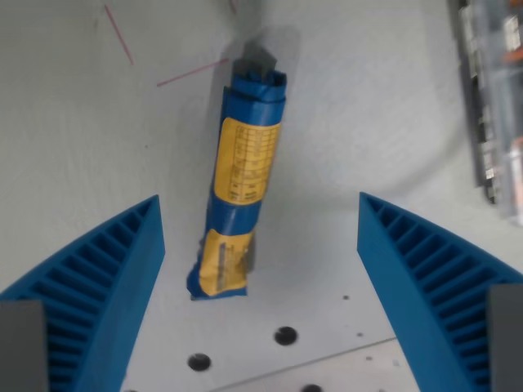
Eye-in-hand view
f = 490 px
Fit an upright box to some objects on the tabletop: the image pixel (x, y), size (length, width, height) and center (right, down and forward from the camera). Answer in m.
blue yellow rolled packet: [252, 109]; [0.146, 0.036, 0.036]; [-0.016, -0.003, 0.301] m

